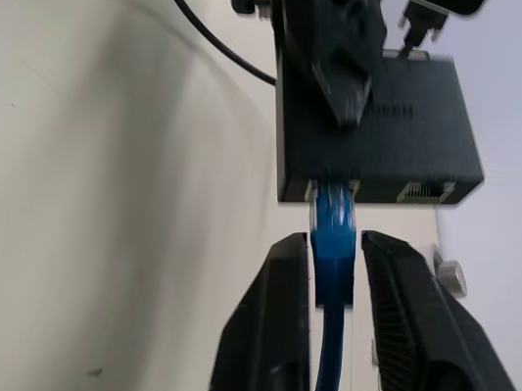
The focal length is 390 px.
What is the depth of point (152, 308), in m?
0.188
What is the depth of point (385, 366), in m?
0.073
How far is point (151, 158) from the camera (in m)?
0.214
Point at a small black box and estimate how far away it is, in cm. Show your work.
Position in the image: (411, 153)
Opposite edges: (277, 126), (471, 129)
Size in pixels = sqrt((471 - 277)**2 + (129 - 126)**2) = 194 px
Real size ~ 5.8 cm
Depth = focal length * real size / size in pixels = 390 * 5.8 / 194 = 11.7 cm
